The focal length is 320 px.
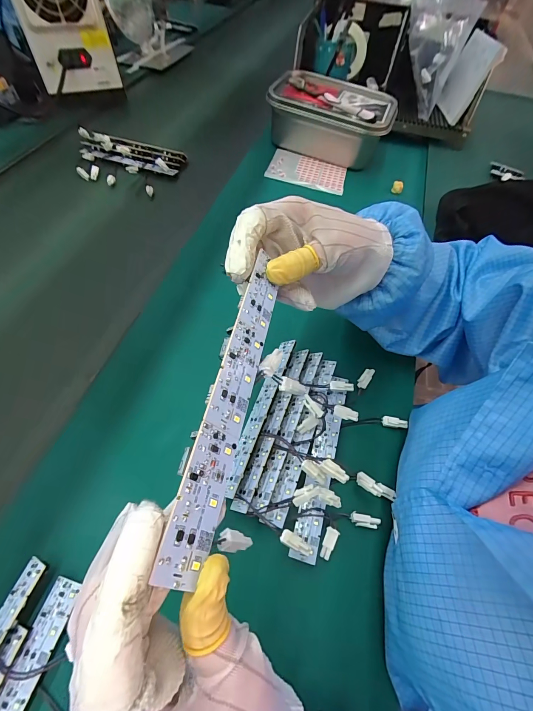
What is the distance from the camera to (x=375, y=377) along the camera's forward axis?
37.3 cm

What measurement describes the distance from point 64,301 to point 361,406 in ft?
1.396

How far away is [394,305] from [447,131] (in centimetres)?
66.5

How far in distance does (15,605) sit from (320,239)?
0.352 meters

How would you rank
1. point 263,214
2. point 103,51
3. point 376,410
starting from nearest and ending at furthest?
point 263,214 < point 376,410 < point 103,51

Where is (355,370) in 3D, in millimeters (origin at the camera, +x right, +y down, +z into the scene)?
(106, 18, 382)

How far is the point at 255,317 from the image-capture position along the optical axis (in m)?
0.195

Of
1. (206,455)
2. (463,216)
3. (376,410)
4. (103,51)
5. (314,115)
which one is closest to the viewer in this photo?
(206,455)

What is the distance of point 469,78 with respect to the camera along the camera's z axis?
0.692 metres

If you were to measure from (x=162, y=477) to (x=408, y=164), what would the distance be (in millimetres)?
817

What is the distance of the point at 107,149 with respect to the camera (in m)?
0.576

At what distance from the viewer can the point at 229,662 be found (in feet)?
0.407

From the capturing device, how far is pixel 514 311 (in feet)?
0.952

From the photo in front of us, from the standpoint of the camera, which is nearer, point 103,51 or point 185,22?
point 103,51

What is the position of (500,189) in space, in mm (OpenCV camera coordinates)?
(368, -261, 501)

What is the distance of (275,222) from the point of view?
222mm

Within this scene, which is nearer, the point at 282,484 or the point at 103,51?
the point at 282,484

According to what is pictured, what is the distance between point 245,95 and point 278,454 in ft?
3.304

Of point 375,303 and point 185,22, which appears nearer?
point 375,303

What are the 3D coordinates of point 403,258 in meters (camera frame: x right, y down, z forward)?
(0.113, -0.080, 0.263)

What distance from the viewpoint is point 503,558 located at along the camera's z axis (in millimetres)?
145

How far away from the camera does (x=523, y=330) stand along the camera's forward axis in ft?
0.947

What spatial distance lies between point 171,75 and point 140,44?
0.146m
